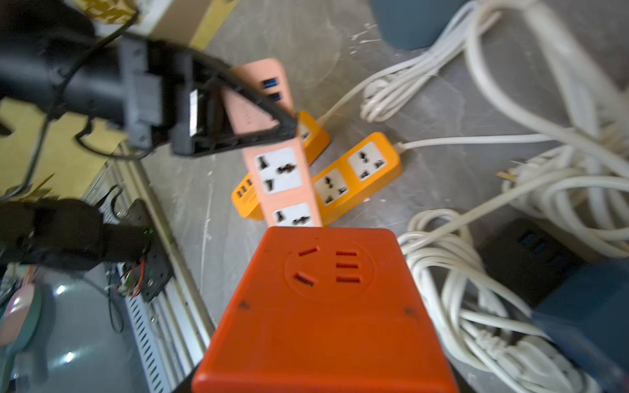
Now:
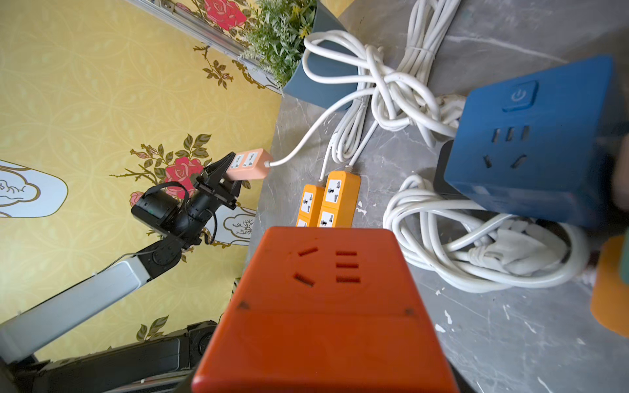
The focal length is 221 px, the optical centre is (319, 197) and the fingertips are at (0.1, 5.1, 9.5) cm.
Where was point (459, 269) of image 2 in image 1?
[461, 339]
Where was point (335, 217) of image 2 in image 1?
[351, 194]
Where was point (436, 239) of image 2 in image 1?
[458, 305]
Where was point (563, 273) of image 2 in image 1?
out of view
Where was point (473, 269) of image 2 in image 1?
[473, 346]
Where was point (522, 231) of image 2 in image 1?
[550, 357]
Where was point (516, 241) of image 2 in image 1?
[545, 366]
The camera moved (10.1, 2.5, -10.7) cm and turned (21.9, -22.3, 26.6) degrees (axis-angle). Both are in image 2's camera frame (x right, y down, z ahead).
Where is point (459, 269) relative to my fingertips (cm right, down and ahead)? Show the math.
In image 1: (461, 339)
Lens distortion: small
Corrected for the turn = (461, 339) rotated by (-21.9, 22.3, -26.6) degrees = (978, 459)
Parallax in x = 978 - 459 = 519 px
Pixels from centre = 978 - 319 = 659 px
Depth = (focal length · move right - pixels from centre · move ahead) / parallax = (221 · 10.1 - 659 · (-10.7)) / 519 = (2232.1 - (-7051.3)) / 519 = 9283.4 / 519 = 17.9 cm
Right of the camera ≈ 11.3 cm
Down from the camera ≈ 5.5 cm
Offset = (right, down, depth) - fingertips = (11.3, 5.5, 17.9) - (0.1, 5.1, 9.5) = (11.2, 0.4, 8.4) cm
If I closed now, would that point be between the fingertips? no
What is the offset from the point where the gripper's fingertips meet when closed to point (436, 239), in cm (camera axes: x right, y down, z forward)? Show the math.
In image 1: (458, 305)
Lens distortion: small
Corrected for the turn = (458, 305) rotated by (-21.9, 22.3, -26.6) degrees = (848, 363)
Parallax in x = 848 - 436 = 412 px
Pixels from centre = 848 - 319 = 529 px
Depth = (focal length · move right - pixels from centre · move ahead) / parallax = (221 · 10.1 - 529 · (-10.7)) / 412 = (2232.1 - (-5660.3)) / 412 = 7892.4 / 412 = 19.2 cm
Right of the camera ≈ 10.1 cm
Down from the camera ≈ 3.4 cm
Offset = (right, down, depth) - fingertips = (10.1, 3.4, 19.2) - (0.1, 5.1, 9.5) = (10.0, -1.7, 9.7) cm
If I closed now, would that point be between the fingertips? no
